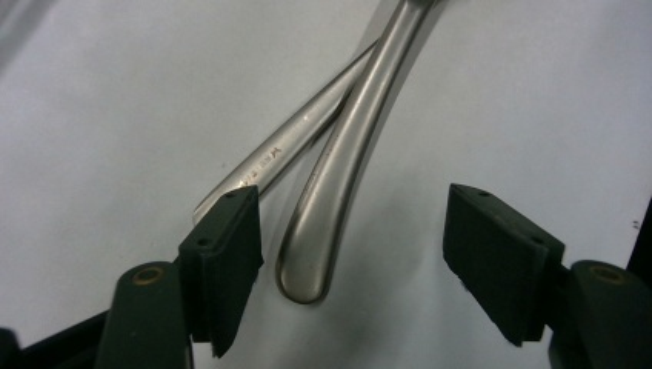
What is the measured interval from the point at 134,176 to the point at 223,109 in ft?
0.127

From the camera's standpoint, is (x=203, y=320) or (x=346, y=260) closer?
(x=203, y=320)

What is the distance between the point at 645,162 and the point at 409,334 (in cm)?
11.2

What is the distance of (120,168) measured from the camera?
11.6 cm

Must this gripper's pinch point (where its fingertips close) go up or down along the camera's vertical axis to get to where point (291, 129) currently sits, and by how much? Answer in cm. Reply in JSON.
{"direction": "up", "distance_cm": 2.7}

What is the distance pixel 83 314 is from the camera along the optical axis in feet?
0.355

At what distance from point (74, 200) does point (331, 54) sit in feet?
0.345

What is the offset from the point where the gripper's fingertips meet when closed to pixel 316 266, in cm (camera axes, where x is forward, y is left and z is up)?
(-0.2, 1.3, -2.0)

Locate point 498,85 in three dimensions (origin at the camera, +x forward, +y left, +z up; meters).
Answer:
(0.129, -0.067, 0.039)

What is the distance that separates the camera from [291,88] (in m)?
0.124

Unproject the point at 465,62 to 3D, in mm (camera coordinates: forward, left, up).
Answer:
(129, -54, 48)

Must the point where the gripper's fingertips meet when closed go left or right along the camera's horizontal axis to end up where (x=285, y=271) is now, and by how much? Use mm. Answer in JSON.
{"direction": "left", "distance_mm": 23}

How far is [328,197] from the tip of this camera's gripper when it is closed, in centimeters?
1.0

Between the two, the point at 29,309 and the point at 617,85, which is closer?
the point at 29,309

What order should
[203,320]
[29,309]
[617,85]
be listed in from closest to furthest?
1. [203,320]
2. [29,309]
3. [617,85]

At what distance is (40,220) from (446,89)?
5.96 inches

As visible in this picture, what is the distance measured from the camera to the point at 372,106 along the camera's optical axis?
0.397 ft

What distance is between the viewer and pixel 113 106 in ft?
0.392

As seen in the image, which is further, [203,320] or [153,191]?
[153,191]

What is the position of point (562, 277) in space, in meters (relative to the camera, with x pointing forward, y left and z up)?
(0.064, -0.046, -0.018)

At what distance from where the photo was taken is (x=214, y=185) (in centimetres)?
11.7

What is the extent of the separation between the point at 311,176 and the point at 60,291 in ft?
0.299

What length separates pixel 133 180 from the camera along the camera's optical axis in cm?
11.6

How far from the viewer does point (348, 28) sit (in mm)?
129

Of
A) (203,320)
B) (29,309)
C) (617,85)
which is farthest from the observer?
(617,85)

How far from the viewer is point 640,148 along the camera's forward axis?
12.7 cm

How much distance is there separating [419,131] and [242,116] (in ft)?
0.214
